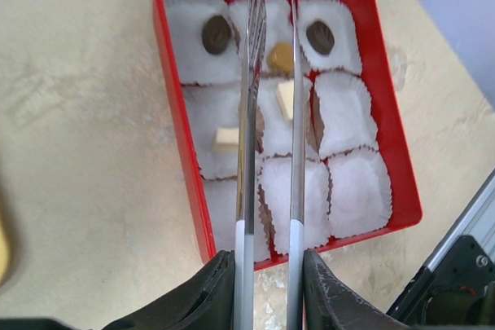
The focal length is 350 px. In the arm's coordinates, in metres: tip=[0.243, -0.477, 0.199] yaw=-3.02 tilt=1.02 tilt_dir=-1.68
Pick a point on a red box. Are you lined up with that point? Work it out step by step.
Red box: pixel (406, 216)
Spot straight below the gripper: (208, 254)
Error right in the picture ≈ 0.185 m
Error up in the picture ≈ 0.038 m
Picture right, in the arm's axes = (cos(yaw), sin(yaw)) = (cos(-3.02), sin(-3.02)) = (-0.993, -0.121)
Picture up, in the arm's axes = (-sin(yaw), cos(yaw)) = (0.121, -0.993)
Move = error right × picture right + error up × picture up = 0.185 × (-0.993, -0.121) + 0.038 × (0.121, -0.993) = (-0.179, -0.060) m
Target = tip + move = (0.243, -0.477) + (-0.179, -0.060) = (0.064, -0.537) m
Length of the move = √((-0.179)² + (-0.060)²) = 0.189 m
Lined up (within 0.02 m)? 0.189 ≥ 0.02, so no
